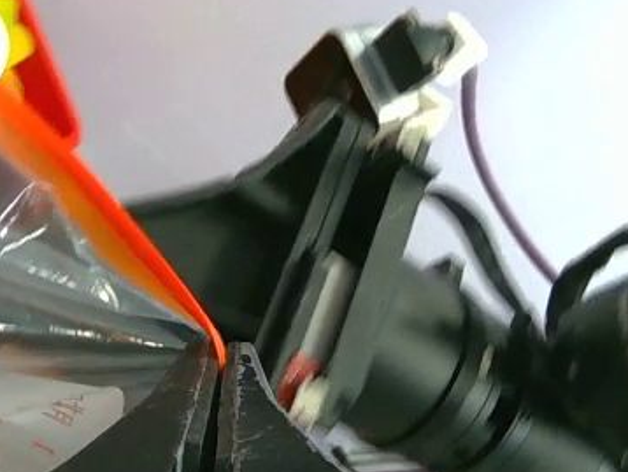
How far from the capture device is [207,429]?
3.64 inches

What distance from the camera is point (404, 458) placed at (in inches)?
8.39

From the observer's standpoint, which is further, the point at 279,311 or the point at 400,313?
the point at 400,313

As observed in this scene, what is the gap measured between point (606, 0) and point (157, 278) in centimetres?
54.0

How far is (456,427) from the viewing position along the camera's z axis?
0.20 m

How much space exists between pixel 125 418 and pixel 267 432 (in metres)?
0.02

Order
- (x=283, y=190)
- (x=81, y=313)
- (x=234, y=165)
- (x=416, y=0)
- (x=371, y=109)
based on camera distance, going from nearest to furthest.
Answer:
1. (x=81, y=313)
2. (x=283, y=190)
3. (x=371, y=109)
4. (x=416, y=0)
5. (x=234, y=165)

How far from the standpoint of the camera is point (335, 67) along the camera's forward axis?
24.8 cm

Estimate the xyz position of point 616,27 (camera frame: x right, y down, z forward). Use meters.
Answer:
(0.252, -0.175, 0.589)

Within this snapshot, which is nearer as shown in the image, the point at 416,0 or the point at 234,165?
the point at 416,0

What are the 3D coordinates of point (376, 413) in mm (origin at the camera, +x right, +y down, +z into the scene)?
(17, 51, 197)

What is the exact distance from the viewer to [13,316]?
0.15 m

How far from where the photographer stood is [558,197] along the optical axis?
0.69m

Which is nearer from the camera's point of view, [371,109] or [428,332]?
[428,332]

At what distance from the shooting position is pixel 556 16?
0.59 metres

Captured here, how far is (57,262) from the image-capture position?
0.529ft

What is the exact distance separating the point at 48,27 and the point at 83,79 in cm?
5.6

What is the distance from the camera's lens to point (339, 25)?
59.9cm

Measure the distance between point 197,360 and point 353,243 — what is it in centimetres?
8.0

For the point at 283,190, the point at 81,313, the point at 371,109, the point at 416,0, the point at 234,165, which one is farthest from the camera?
the point at 234,165

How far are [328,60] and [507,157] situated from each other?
1.484 ft

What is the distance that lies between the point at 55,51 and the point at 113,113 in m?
0.08

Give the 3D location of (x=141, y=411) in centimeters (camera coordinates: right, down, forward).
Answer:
(-2.5, 2.5, 9.6)
